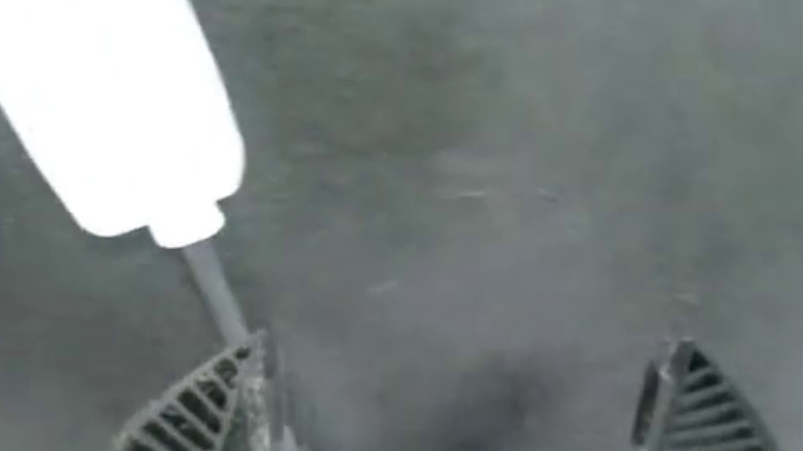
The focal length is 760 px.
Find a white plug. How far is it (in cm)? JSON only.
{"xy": [84, 49], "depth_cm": 13.3}
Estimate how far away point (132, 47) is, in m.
0.133
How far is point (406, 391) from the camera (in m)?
0.164
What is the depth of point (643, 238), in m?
0.152
